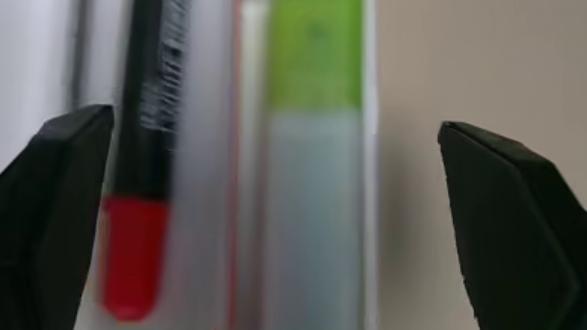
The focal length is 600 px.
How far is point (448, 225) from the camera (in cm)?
16.0
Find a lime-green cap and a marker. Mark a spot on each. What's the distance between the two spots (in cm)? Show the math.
Lime-green cap: pixel (316, 15), depth: about 16.7 cm
Marker: pixel (138, 207), depth: about 16.0 cm
Difference in the image plane: about 7.2 cm
Depth difference = 16.7 - 16.0 = 0.7 cm
Distance = sqrt(difference in the image plane^2 + depth difference^2) = sqrt(7.2^2 + 0.7^2) = 7.2 cm
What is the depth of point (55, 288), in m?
0.087
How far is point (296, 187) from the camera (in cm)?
16.2
